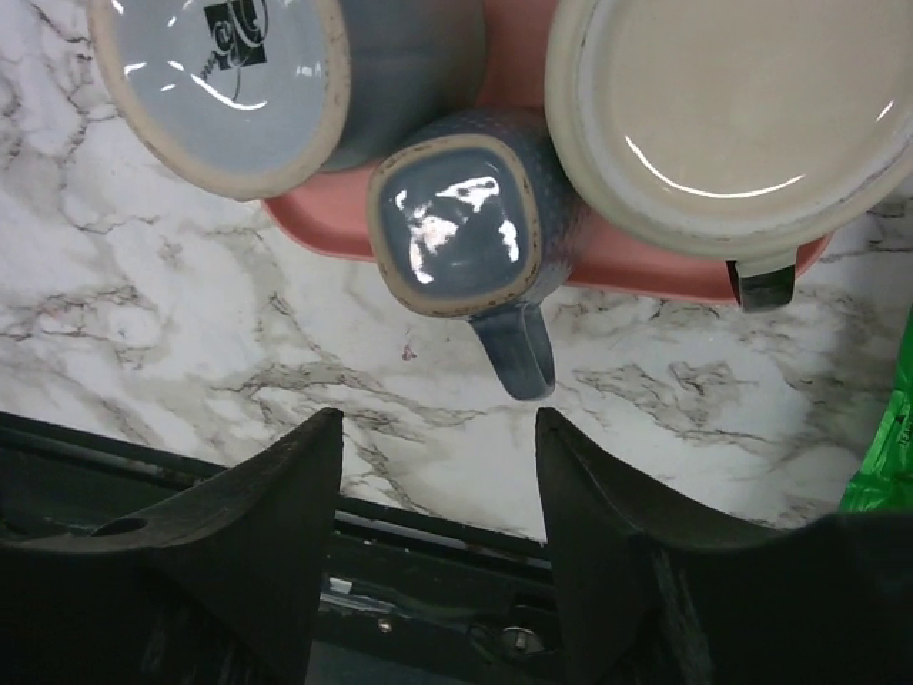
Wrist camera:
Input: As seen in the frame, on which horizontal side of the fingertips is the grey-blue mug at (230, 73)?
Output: Left
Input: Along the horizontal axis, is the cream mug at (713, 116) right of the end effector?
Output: Yes
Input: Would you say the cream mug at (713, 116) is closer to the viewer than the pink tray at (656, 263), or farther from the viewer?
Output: Closer
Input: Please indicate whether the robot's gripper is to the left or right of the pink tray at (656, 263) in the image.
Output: Left
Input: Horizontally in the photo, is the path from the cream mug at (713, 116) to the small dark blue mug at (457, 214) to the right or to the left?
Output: Left
